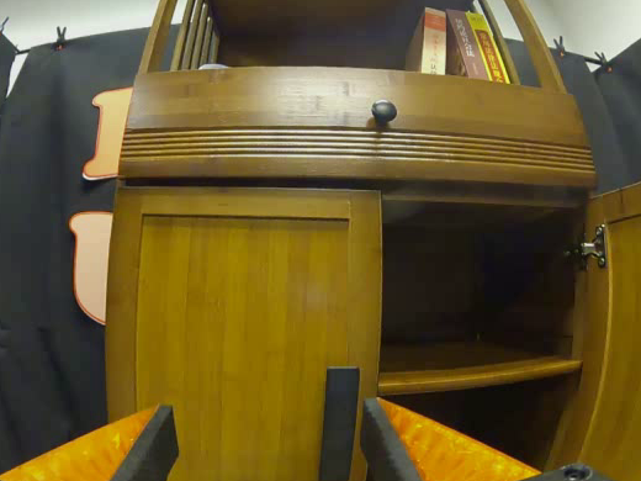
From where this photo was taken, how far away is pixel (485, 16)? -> 22.6 inches
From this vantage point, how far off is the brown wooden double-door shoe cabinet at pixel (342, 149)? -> 14.9 inches
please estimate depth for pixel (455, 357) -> 19.2 inches
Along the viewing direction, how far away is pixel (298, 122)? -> 15.1 inches
